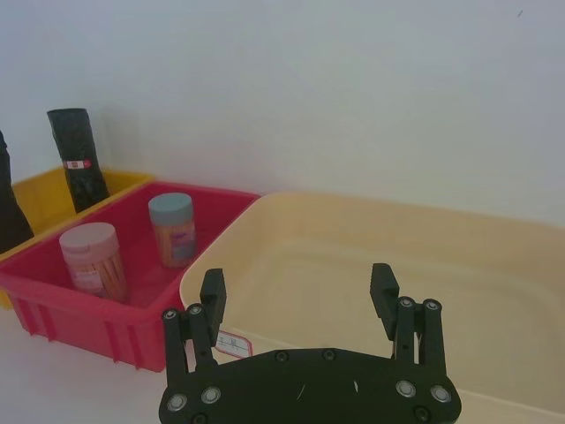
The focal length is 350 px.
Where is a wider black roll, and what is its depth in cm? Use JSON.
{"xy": [71, 128], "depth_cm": 44.8}
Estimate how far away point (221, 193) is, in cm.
45.8
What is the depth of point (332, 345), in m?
0.32
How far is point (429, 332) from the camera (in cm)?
13.6
